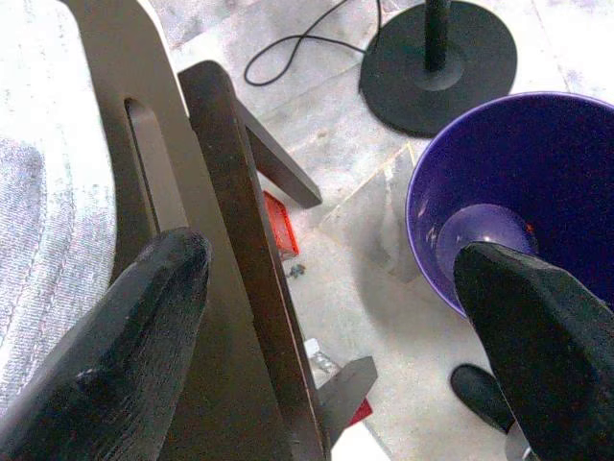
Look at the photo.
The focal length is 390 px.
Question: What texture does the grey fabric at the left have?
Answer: Ribbed, with fine lines

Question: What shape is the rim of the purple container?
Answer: The rim of the purple container is round.

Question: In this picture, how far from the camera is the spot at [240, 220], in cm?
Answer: 34.1cm from the camera.

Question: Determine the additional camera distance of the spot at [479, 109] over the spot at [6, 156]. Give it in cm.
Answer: It's 33.5cm farther away.

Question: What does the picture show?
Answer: A gripper's two dark fingers are seen above a pale floor with a purple bucket-like container, a round black stand base with a cable, and brown furniture with grey fabric beside it.

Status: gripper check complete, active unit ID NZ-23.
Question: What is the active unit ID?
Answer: NZ-23

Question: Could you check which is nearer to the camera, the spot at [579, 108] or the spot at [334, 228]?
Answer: The spot at [579, 108] is closer to the camera.

